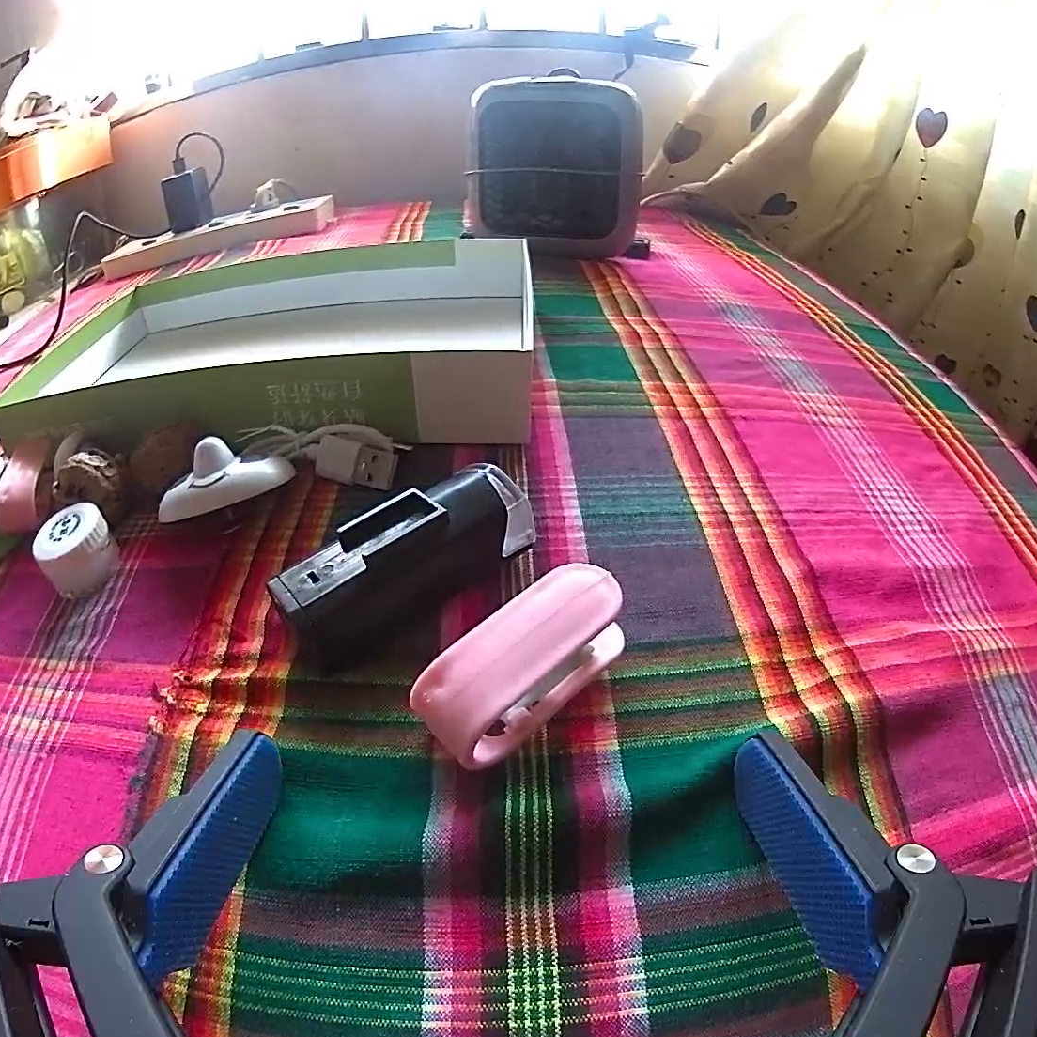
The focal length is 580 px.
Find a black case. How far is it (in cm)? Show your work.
Pixel: (394, 558)
Edge pixels: (374, 508), (433, 605)
Size in pixels = √((433 − 374)² + (605 − 508)²) = 114 px
Physical size ≈ 2.8 cm
Distance = focal length × physical size ÷ size in pixels = 580 × 2.8 ÷ 114 = 14.2 cm
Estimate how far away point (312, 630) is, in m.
0.122
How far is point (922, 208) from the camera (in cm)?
46.2
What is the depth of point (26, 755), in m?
0.110
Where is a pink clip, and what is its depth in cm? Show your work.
Pixel: (520, 661)
Edge pixels: (434, 739), (619, 584)
Size in pixels = √((619 − 434)² + (739 − 584)²) = 241 px
Physical size ≈ 4.8 cm
Distance = focal length × physical size ÷ size in pixels = 580 × 4.8 ÷ 241 = 11.6 cm
